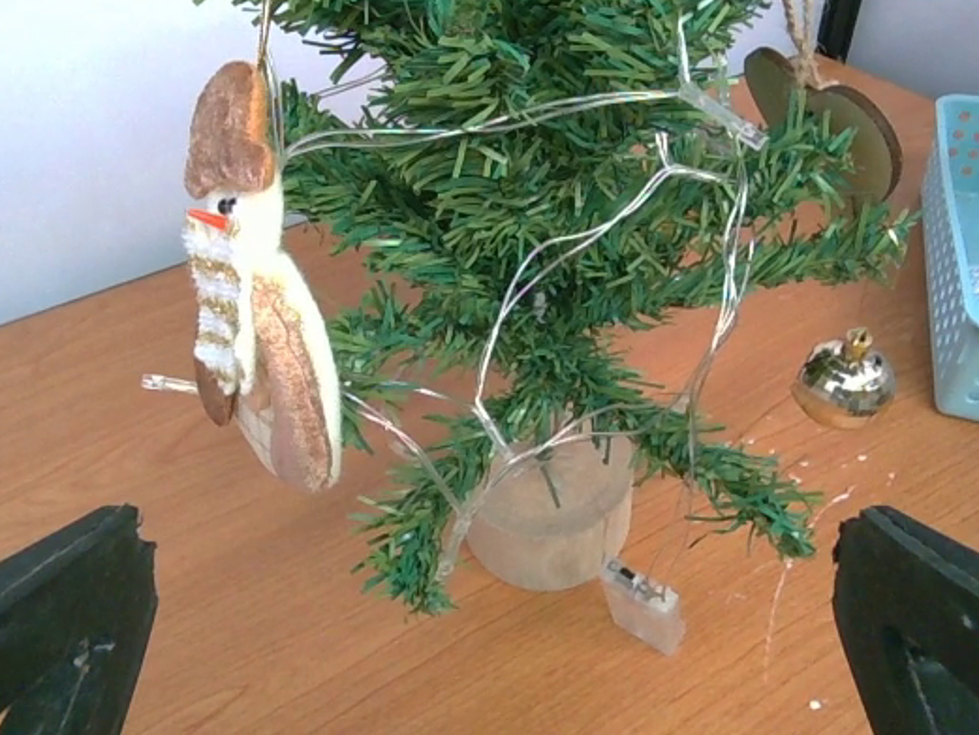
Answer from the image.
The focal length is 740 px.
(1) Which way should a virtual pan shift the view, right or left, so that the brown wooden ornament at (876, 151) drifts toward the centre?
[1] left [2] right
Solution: 2
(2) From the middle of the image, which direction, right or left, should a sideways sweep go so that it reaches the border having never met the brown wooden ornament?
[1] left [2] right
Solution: 1
